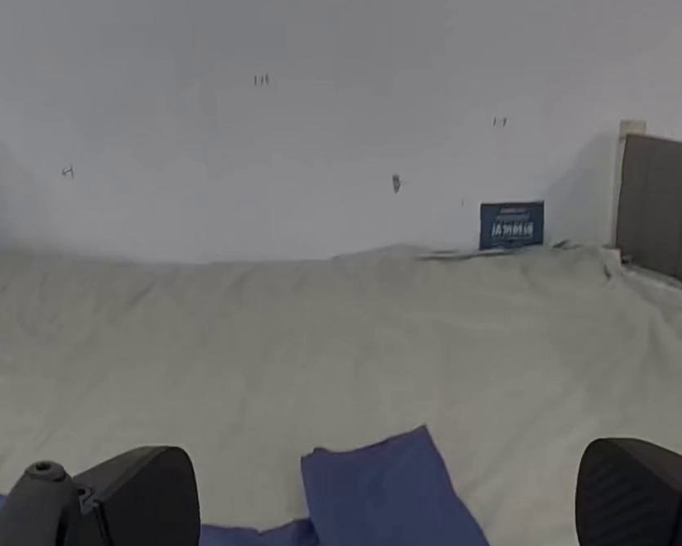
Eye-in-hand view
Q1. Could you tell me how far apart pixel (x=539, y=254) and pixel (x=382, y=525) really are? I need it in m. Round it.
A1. 0.86 meters

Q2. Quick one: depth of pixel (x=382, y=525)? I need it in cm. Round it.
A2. 41 centimeters

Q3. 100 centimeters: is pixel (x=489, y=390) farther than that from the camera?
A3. no

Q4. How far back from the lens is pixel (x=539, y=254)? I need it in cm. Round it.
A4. 108 centimeters

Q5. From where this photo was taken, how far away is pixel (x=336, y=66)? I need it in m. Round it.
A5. 1.10 meters

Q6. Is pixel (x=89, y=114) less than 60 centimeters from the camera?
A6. no

